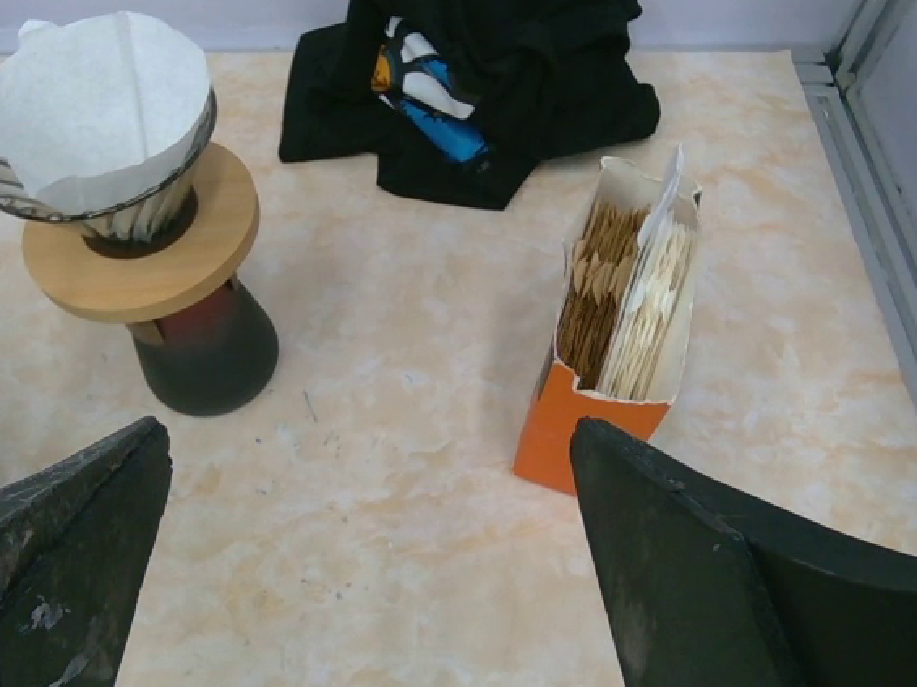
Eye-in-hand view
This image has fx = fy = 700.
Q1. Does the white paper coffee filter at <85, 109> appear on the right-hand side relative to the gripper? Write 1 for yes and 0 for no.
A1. 0

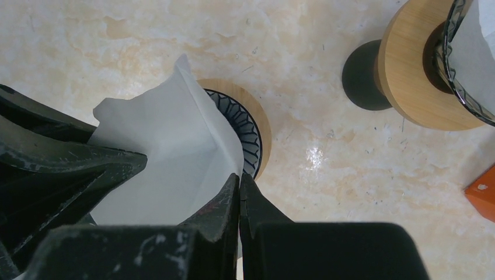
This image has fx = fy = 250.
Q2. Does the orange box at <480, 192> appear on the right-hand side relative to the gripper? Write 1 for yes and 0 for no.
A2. 1

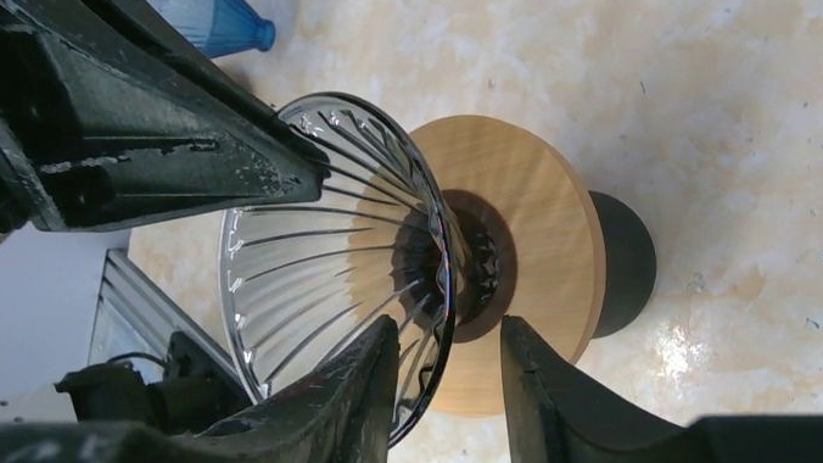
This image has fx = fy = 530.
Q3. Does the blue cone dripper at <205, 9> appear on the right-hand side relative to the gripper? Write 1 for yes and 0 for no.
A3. 0

